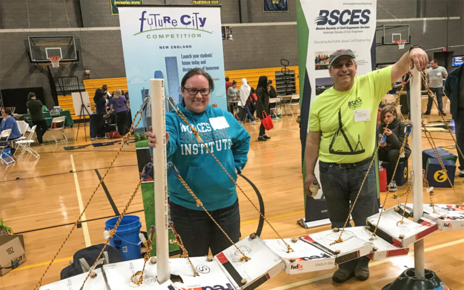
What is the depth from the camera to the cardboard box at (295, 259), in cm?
158.0
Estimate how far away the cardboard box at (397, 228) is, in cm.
184.1
